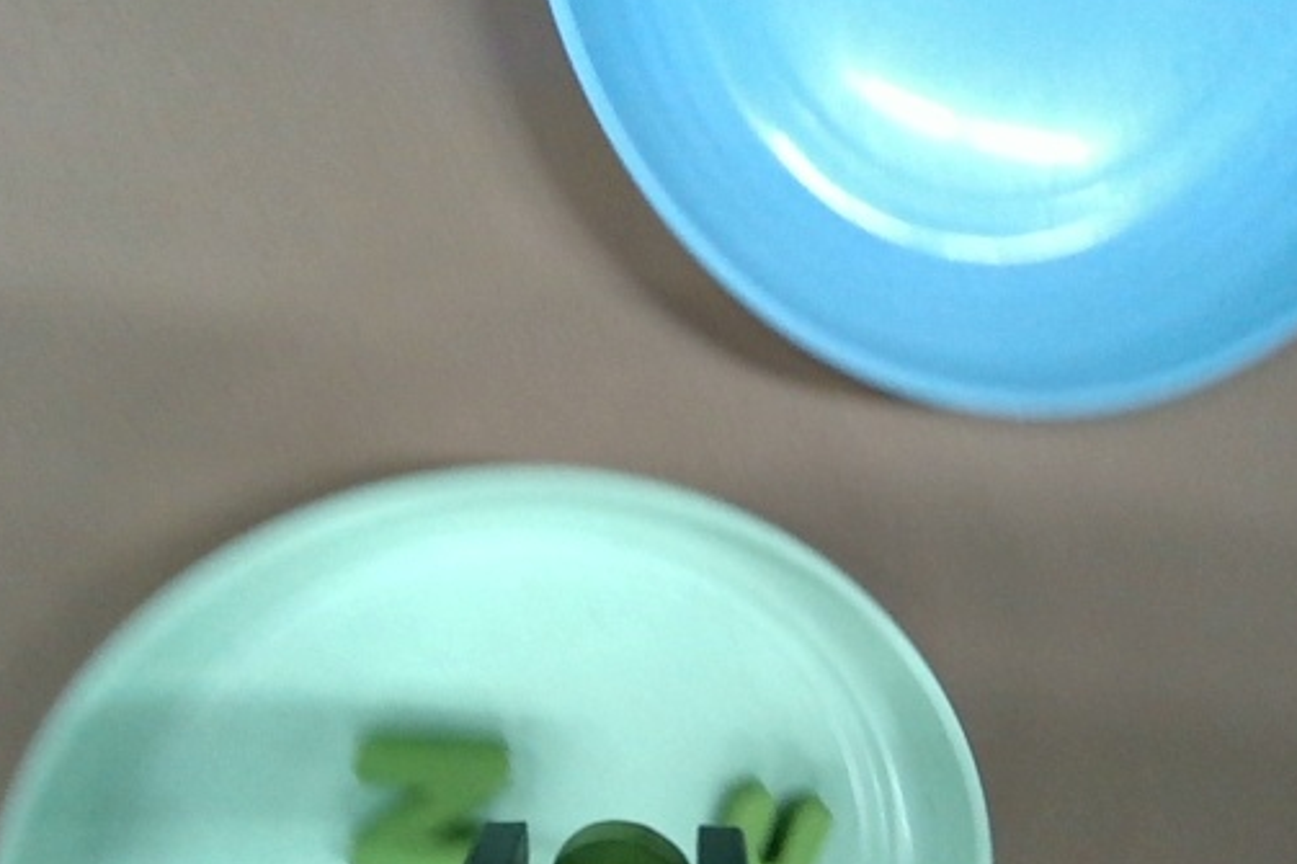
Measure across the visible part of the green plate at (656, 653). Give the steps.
Physical span ~ 17.3 cm
Edges: (17, 782), (947, 705)
Apparent span = sqrt((947 - 17)**2 + (782 - 705)**2) = 933 px
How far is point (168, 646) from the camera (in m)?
0.18
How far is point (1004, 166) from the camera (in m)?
0.20
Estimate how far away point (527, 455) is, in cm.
20.0
